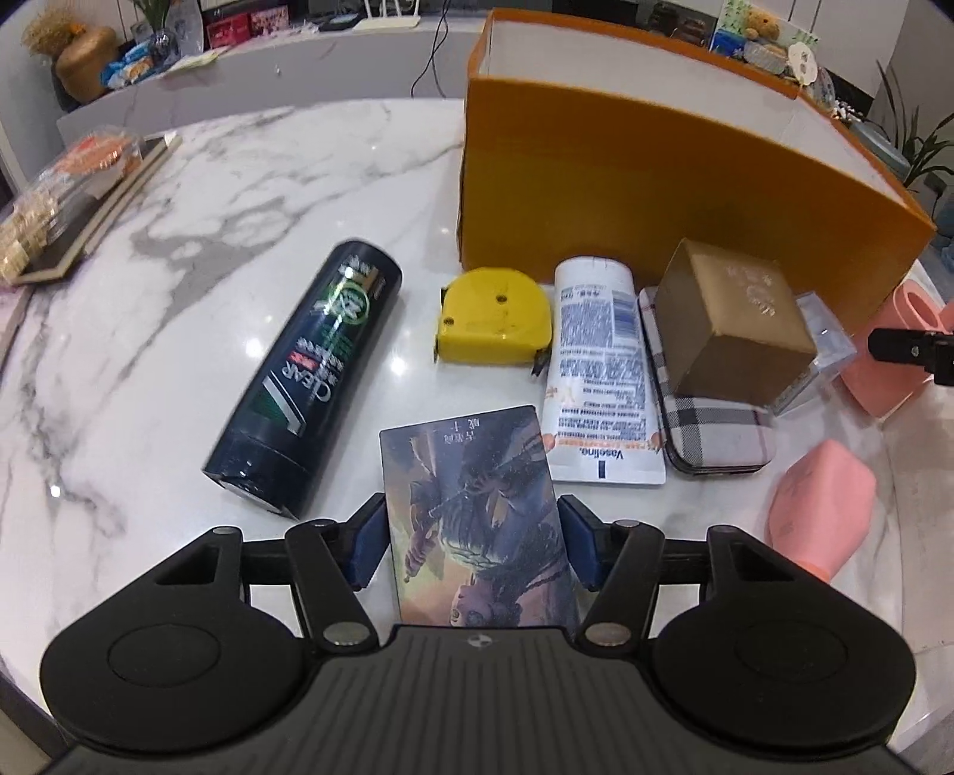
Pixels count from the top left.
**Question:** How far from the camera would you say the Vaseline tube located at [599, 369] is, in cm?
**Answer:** Approx. 18.9 cm

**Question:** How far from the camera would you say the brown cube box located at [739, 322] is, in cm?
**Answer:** Approx. 14.9 cm

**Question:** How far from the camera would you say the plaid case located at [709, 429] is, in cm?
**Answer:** Approx. 17.3 cm

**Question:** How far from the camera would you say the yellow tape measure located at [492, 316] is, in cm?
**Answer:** Approx. 20.1 cm

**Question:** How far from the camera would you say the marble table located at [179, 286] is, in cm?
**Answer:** Approx. 23.5 cm

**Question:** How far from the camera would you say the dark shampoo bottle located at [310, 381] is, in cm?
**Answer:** Approx. 16.8 cm

